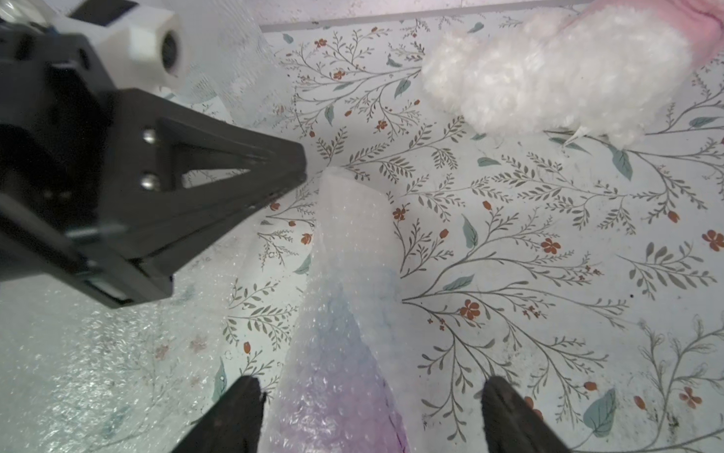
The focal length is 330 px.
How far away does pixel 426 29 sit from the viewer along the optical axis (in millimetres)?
444

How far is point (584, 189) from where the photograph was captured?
30.7 centimetres

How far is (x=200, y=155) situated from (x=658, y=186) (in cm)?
37.6

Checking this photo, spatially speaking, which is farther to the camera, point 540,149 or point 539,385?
point 540,149

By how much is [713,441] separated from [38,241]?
381 millimetres

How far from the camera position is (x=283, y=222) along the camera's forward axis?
1.154ft

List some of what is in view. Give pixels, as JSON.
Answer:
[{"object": "purple vase", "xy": [337, 431]}]

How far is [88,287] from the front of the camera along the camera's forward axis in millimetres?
143

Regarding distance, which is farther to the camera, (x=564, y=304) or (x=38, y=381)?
(x=38, y=381)

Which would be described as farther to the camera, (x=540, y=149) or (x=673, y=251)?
(x=540, y=149)

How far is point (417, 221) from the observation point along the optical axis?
0.325 m

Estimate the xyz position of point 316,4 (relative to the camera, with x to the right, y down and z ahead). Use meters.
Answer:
(-0.072, -0.333, 0.515)

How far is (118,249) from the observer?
12.3 cm

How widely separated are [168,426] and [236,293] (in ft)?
0.358

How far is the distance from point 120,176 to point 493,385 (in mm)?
141

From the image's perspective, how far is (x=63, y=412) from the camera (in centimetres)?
30.8

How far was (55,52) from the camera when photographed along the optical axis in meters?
0.111

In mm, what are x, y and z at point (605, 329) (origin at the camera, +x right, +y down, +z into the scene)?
(191, 74, 257)
